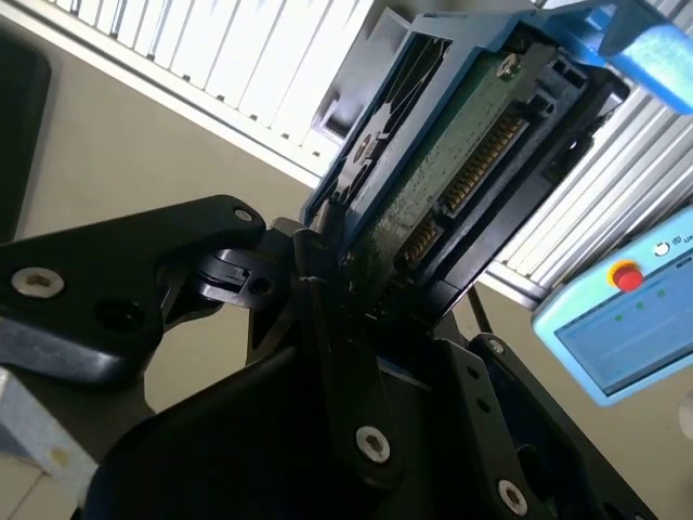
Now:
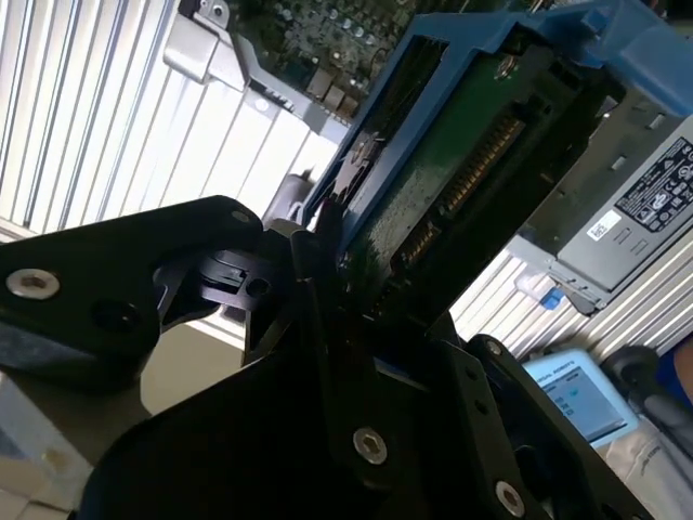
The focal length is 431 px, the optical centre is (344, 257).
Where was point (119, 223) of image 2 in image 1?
on the gripper
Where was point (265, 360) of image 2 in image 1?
on the gripper
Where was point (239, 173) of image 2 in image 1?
out of view
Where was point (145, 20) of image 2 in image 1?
out of view
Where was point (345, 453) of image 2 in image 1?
on the gripper
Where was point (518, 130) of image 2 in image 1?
moved
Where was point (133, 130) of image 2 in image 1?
out of view
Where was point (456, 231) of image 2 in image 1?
moved
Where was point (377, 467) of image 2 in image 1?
on the gripper
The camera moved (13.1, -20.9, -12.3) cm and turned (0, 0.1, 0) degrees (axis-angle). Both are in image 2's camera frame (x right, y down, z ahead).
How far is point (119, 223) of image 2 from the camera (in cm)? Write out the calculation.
Same point in image 1: it moves with the camera, so can't triangulate
Estimated depth ≈ 8.8 cm
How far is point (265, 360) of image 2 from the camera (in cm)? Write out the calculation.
Same point in image 1: it moves with the camera, so can't triangulate
Estimated depth ≈ 8.5 cm
